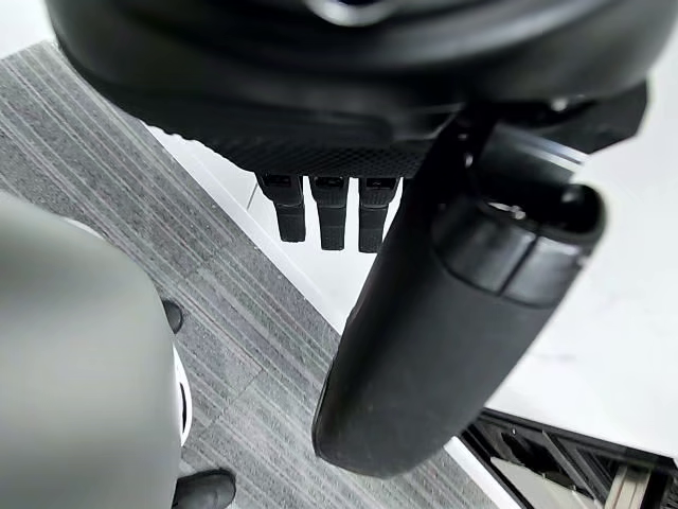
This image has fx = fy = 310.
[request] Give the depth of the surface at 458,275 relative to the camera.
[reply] 1.6 inches
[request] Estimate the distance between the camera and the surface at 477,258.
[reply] 1.6 inches
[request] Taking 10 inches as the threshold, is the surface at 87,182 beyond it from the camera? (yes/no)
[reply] yes
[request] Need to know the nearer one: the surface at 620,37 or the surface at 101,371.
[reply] the surface at 620,37
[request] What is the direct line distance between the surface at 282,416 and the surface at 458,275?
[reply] 24.7 inches
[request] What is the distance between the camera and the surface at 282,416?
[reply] 23.1 inches
